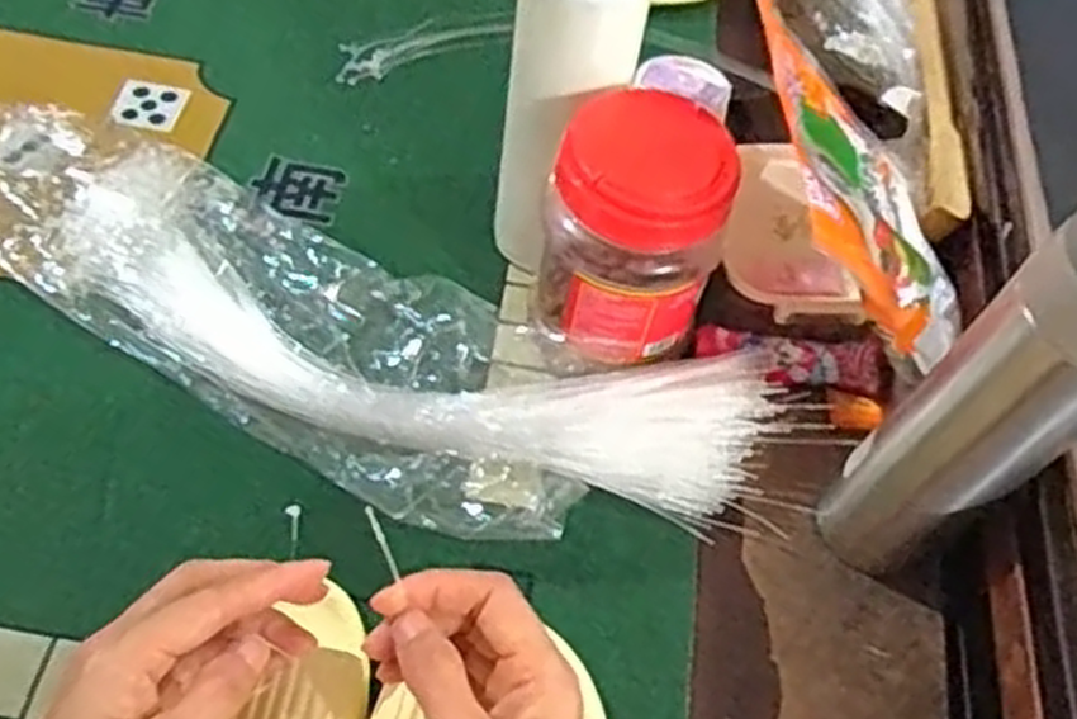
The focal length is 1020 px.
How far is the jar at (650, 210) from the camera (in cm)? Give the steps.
Edge pixels: (667, 93), (593, 365)
True span: about 14.5 cm
Span in the image = sqrt((667 - 593)^2 + (365 - 93)^2) = 282 px
Distance = focal length * true span / span in the image = 1020 * 14.5 / 282 = 52.4 cm
